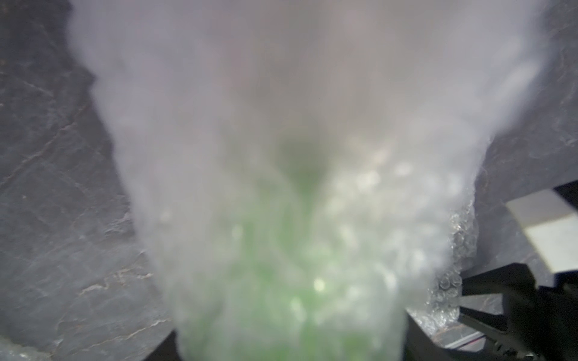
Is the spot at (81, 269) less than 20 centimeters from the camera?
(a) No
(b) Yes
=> (b) Yes
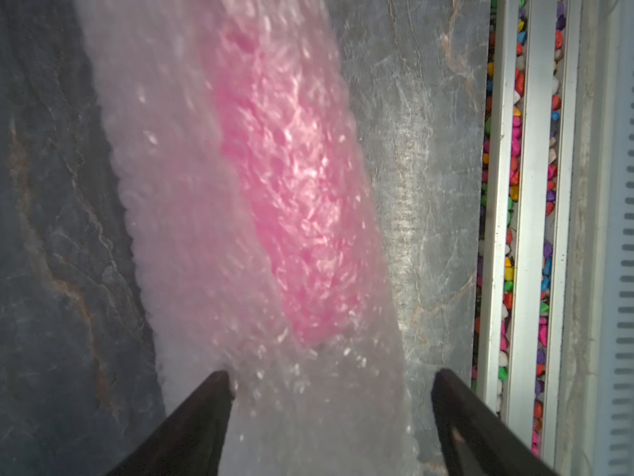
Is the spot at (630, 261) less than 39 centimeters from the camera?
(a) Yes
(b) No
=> (a) Yes
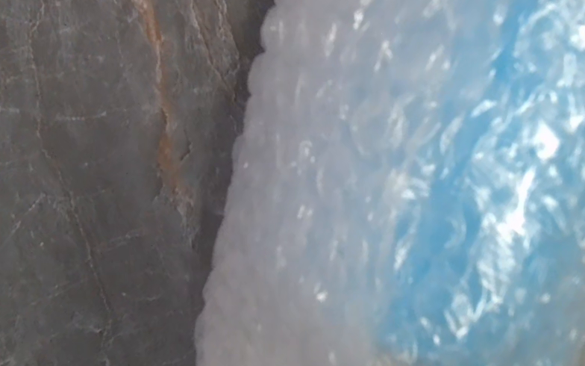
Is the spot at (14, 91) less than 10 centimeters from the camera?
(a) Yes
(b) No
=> (b) No
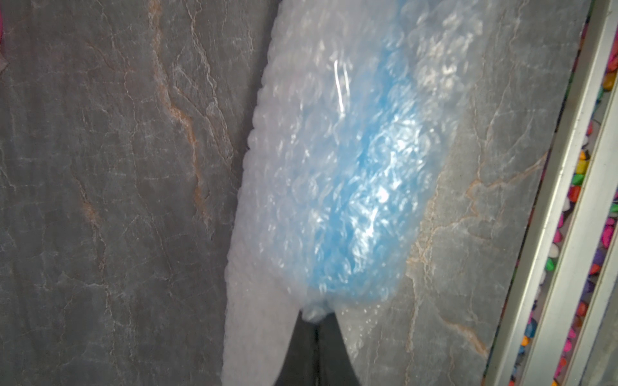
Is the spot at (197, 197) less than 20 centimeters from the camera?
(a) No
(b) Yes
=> (b) Yes
